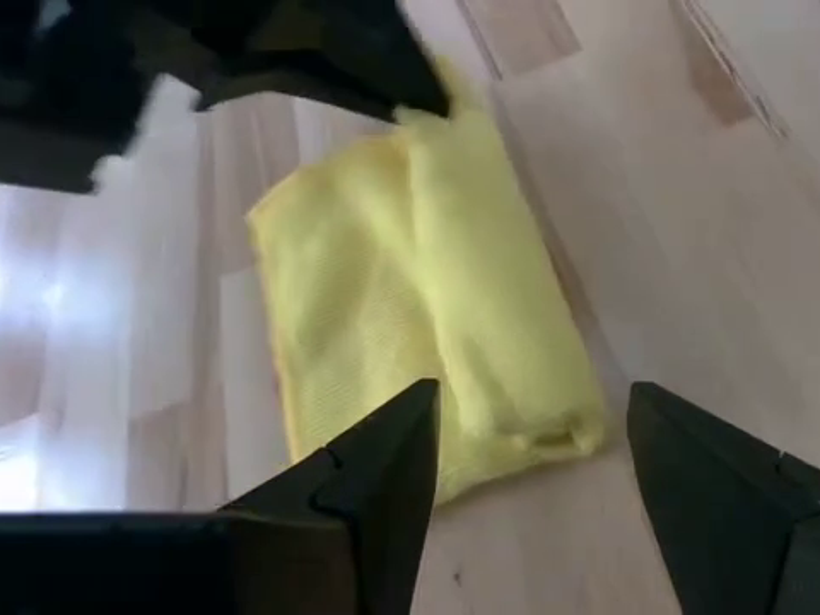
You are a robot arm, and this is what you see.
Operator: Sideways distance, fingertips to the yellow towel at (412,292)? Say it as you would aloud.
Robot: left thirty-nine millimetres
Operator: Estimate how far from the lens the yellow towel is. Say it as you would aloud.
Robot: one hundred ninety millimetres
